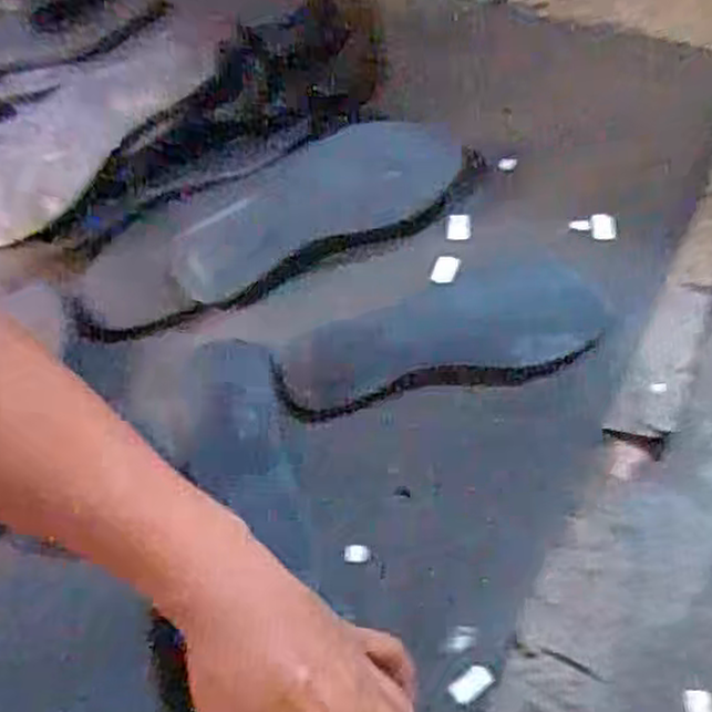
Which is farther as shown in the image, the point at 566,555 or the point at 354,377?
the point at 354,377

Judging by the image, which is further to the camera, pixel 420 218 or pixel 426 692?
pixel 420 218

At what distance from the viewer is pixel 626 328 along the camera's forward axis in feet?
2.035

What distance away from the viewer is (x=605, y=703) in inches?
20.18

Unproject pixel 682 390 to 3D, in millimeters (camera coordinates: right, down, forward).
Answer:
(242, 25, 597)

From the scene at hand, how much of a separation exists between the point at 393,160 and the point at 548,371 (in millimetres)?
227

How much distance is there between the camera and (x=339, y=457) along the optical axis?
1.988 ft

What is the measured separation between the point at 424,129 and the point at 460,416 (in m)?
0.259

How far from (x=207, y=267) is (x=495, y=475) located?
0.944ft

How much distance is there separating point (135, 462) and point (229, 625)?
0.091m

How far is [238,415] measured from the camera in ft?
2.041

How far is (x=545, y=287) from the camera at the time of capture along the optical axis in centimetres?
64.8

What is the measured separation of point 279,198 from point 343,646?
1.278ft

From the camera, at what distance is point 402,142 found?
705 mm

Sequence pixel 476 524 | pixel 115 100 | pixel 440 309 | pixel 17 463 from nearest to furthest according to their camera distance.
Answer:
pixel 17 463
pixel 476 524
pixel 440 309
pixel 115 100

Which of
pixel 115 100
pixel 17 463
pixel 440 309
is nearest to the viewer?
pixel 17 463

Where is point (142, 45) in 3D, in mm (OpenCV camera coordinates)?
(-182, -267, 732)

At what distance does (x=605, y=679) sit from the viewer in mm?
520

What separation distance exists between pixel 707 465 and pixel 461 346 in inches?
7.85

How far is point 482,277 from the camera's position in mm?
668

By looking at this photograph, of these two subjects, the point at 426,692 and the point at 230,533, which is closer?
the point at 230,533

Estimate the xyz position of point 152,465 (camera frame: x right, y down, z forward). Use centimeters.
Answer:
(-9.9, 5.4, 42.6)

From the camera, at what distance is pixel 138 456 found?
0.424 meters
